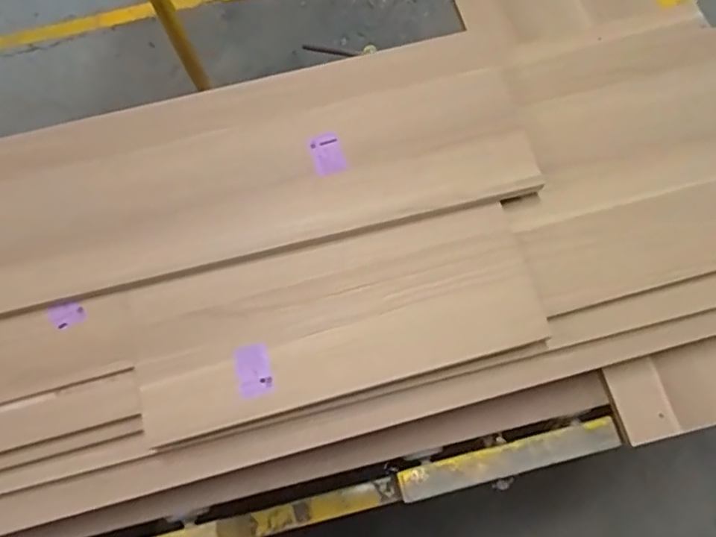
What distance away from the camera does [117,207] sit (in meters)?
0.728

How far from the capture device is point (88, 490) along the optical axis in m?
0.684

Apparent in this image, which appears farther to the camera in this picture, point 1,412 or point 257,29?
point 257,29

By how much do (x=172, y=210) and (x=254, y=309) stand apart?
0.562 feet

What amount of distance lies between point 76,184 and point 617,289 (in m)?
0.696

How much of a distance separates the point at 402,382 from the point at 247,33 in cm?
149.1

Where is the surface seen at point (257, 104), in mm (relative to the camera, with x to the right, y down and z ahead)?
(-136, -223, 770)

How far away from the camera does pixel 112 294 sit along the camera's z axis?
0.706 m

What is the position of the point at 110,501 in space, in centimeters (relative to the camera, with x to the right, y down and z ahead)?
(-30.1, 28.4, 69.1)

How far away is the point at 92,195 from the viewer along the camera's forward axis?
2.386ft

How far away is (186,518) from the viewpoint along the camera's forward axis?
0.751 meters

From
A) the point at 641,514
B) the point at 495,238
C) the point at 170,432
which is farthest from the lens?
the point at 641,514

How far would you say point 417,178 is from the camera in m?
0.727

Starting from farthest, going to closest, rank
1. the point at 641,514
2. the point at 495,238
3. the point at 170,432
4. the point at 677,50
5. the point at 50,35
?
the point at 50,35 → the point at 641,514 → the point at 677,50 → the point at 495,238 → the point at 170,432

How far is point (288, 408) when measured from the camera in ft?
2.166

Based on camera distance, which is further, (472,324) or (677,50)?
(677,50)

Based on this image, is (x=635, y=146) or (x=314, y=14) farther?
(x=314, y=14)

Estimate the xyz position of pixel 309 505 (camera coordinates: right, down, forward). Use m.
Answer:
(-0.078, 0.382, 0.916)

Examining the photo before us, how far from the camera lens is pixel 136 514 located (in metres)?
0.732

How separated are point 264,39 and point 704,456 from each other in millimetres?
1665

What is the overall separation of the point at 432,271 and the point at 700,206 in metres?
0.354

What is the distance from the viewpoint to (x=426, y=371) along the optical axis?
0.671 meters

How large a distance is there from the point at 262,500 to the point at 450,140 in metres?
0.629
